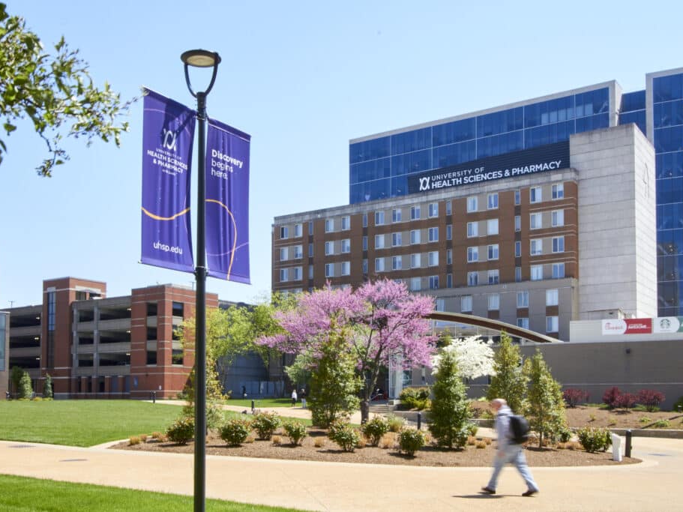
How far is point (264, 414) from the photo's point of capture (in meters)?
28.3

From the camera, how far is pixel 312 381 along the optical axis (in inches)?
1199

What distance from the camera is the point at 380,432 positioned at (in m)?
26.3

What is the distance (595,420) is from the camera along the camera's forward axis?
152ft

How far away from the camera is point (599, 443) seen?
1129 inches

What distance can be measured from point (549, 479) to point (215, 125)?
13276 mm

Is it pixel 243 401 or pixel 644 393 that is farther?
pixel 243 401

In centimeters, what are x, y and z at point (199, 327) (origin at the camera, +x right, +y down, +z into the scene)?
(-176, 89, 1019)

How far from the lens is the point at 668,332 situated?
56.5m

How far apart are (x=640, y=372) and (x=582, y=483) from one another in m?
40.5

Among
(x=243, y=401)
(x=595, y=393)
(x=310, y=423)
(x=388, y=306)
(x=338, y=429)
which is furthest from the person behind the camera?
(x=243, y=401)

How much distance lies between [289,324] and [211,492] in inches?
1177

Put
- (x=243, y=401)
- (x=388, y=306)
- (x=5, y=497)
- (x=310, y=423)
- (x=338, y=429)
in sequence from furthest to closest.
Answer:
(x=243, y=401), (x=388, y=306), (x=310, y=423), (x=338, y=429), (x=5, y=497)

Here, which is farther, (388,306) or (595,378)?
(595,378)

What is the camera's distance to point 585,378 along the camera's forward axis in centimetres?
5905

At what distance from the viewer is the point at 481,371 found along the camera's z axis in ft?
199

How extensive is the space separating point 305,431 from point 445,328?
1538 inches

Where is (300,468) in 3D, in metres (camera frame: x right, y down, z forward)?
(-1.04, 5.38, 20.81)

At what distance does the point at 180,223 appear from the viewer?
10563 millimetres

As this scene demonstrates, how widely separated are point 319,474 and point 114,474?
475 centimetres

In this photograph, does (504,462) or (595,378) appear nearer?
(504,462)

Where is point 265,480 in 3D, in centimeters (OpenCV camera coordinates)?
(-169, 496, 1817)

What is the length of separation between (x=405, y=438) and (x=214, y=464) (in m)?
5.87
